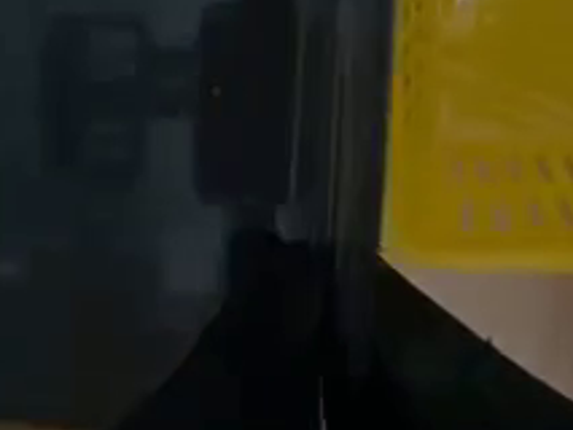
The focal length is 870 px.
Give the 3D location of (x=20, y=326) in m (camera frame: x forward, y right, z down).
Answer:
(0.178, -0.055, 0.022)

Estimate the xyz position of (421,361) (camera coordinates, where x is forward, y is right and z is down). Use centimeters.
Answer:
(7.5, 1.1, 1.2)

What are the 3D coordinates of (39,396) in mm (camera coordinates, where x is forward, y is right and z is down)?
(178, -50, 37)

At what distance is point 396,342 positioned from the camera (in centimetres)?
7.9

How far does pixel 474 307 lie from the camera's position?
0.237 metres

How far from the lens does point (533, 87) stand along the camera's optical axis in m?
0.215

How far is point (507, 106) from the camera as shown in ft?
0.707

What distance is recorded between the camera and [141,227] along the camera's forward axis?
0.173 meters

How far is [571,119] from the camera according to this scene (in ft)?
0.708

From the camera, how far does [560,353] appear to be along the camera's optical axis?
0.239m

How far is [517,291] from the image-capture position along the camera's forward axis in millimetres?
235

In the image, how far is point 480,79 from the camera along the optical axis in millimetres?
214
